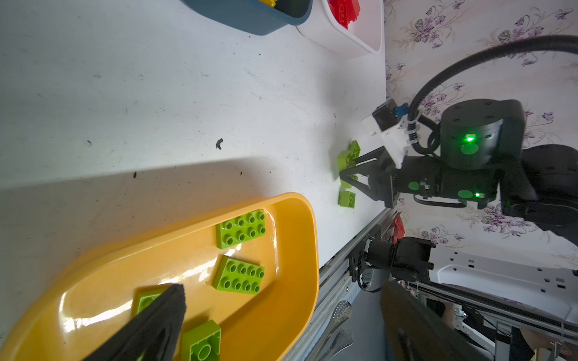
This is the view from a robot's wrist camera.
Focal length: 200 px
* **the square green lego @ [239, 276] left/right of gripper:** left
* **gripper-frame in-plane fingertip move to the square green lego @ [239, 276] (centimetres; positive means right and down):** -5.5, 11.9
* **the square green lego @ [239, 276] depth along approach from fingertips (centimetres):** 10.4
